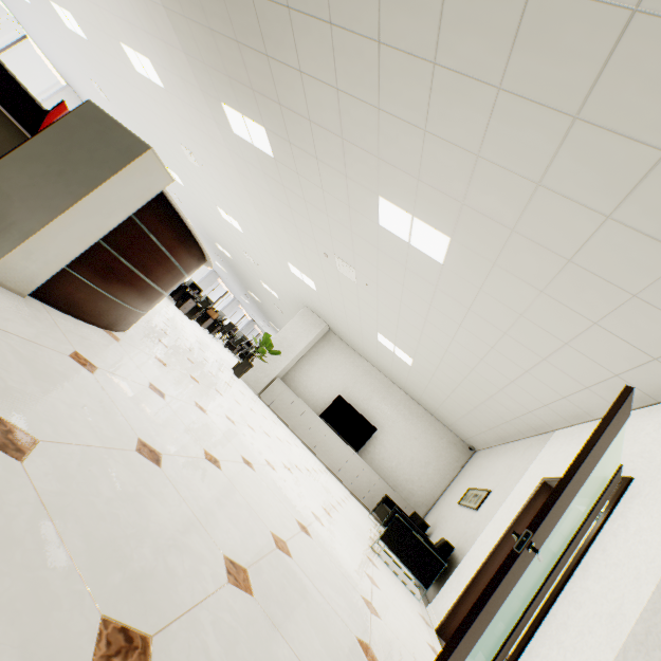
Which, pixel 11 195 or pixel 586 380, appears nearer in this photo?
pixel 11 195

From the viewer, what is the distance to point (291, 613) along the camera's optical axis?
1.60 m

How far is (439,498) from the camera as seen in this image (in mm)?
8585

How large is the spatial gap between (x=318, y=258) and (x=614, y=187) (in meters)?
5.14

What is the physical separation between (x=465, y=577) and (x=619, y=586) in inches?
92.6

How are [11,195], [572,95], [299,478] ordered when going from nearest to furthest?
1. [572,95]
2. [11,195]
3. [299,478]

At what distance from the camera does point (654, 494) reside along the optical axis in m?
2.39

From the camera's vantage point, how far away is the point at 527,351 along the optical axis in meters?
4.04

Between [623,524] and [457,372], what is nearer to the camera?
[623,524]

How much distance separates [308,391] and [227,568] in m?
8.72

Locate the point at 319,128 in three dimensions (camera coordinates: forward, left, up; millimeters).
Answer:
(3771, 119, 2248)

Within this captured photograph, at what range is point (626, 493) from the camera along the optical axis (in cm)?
265

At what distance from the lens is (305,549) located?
2.47 m

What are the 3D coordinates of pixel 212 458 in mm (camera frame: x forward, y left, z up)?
(2461, 864, -933)

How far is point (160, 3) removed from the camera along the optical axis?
13.9 feet

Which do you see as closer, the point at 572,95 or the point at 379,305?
the point at 572,95

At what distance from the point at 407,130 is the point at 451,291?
79.0 inches

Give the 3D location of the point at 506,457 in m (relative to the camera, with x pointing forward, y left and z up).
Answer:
(6.16, -3.19, -2.31)

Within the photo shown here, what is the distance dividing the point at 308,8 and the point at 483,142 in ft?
5.95

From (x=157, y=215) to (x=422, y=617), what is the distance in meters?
4.79

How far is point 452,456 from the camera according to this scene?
899 cm

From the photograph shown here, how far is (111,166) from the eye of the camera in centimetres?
209

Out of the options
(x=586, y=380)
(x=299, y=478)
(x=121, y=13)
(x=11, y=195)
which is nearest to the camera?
(x=11, y=195)
